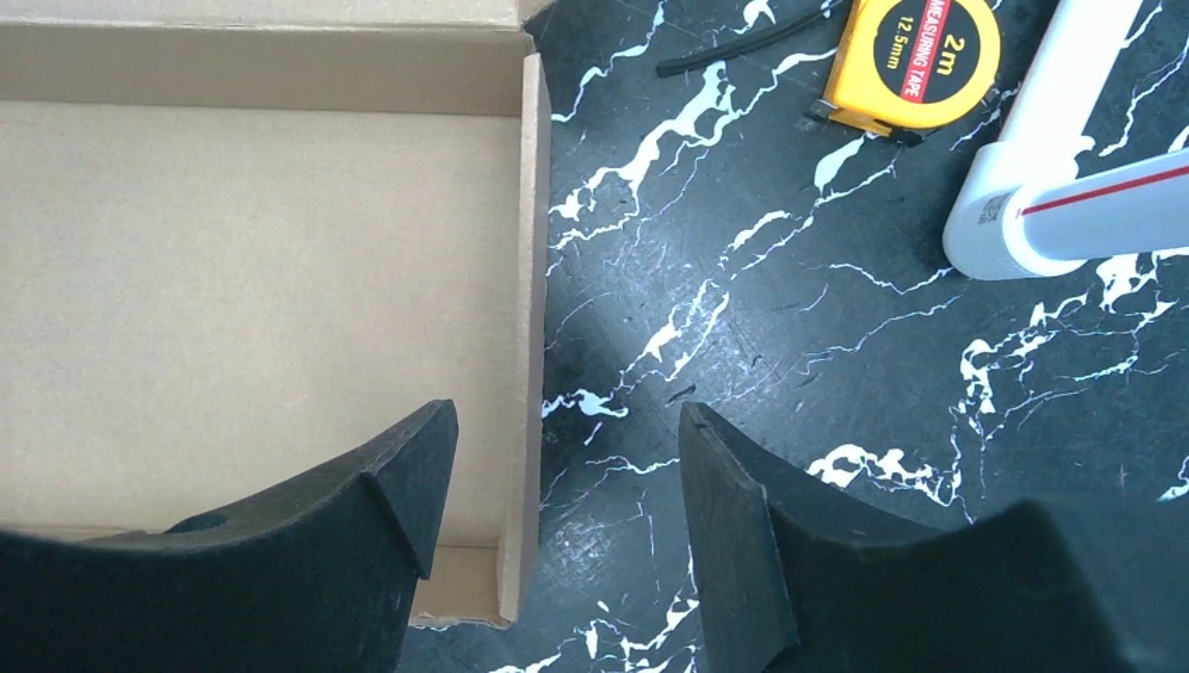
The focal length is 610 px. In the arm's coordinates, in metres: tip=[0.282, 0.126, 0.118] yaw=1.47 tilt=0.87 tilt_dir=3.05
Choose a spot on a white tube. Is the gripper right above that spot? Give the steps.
White tube: pixel (1116, 213)
Spot straight below the gripper: (575, 384)
Error right in the picture ≈ 0.149 m
Error up in the picture ≈ 0.052 m
Picture right, in the arm's axes = (cos(yaw), sin(yaw)) = (cos(1.47), sin(1.47)) = (0.101, 0.995)
Picture up, in the arm's axes = (-sin(yaw), cos(yaw)) = (-0.995, 0.101)
Move = error right * picture right + error up * picture up = 0.149 * (0.101, 0.995) + 0.052 * (-0.995, 0.101) = (-0.037, 0.154) m
Goal = tip + move = (0.282, 0.126) + (-0.037, 0.154) = (0.245, 0.280) m
Distance to move = sqrt((-0.037)^2 + 0.154^2) = 0.158 m
Lined up (within 0.02 m)? 0.158 >= 0.02, so no
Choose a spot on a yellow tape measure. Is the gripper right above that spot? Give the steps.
Yellow tape measure: pixel (919, 52)
Spot straight below the gripper: (575, 384)
Error right in the picture ≈ 0.129 m
Error up in the picture ≈ 0.126 m
Picture right, in the arm's axes = (cos(yaw), sin(yaw)) = (cos(1.47), sin(1.47)) = (0.101, 0.995)
Picture up, in the arm's axes = (-sin(yaw), cos(yaw)) = (-0.995, 0.101)
Move = error right * picture right + error up * picture up = 0.129 * (0.101, 0.995) + 0.126 * (-0.995, 0.101) = (-0.112, 0.141) m
Goal = tip + move = (0.282, 0.126) + (-0.112, 0.141) = (0.170, 0.267) m
Distance to move = sqrt((-0.112)^2 + 0.141^2) = 0.180 m
Lined up (within 0.02 m)? 0.180 >= 0.02, so no
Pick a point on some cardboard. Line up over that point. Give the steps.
Cardboard: pixel (274, 167)
Spot straight below the gripper: (575, 384)
Error right in the picture ≈ -0.124 m
Error up in the picture ≈ 0.090 m
Picture right, in the arm's axes = (cos(yaw), sin(yaw)) = (cos(1.47), sin(1.47)) = (0.101, 0.995)
Picture up, in the arm's axes = (-sin(yaw), cos(yaw)) = (-0.995, 0.101)
Move = error right * picture right + error up * picture up = -0.124 * (0.101, 0.995) + 0.090 * (-0.995, 0.101) = (-0.102, -0.114) m
Goal = tip + move = (0.282, 0.126) + (-0.102, -0.114) = (0.180, 0.012) m
Distance to move = sqrt((-0.102)^2 + (-0.114)^2) = 0.153 m
Lined up before moving (within 0.02 m)? 0.153 >= 0.02, so no
